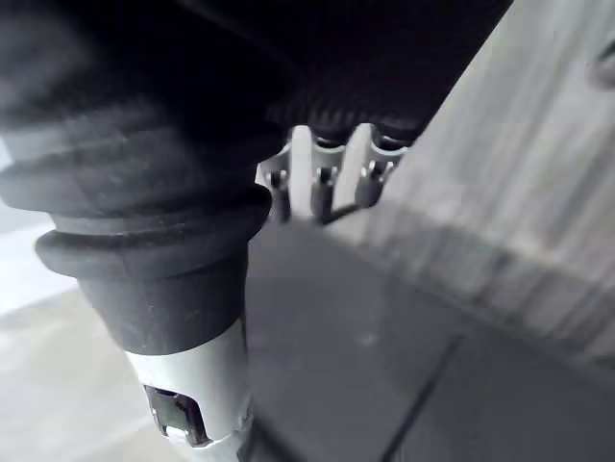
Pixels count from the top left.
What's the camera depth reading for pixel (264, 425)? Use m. 0.255 metres
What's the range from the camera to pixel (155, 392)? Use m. 0.069 metres
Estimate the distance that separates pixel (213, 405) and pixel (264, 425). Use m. 0.216 metres
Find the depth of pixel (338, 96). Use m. 0.085 metres
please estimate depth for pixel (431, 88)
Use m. 0.087 metres
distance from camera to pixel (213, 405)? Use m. 0.074 metres
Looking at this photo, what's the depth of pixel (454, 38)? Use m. 0.072 metres
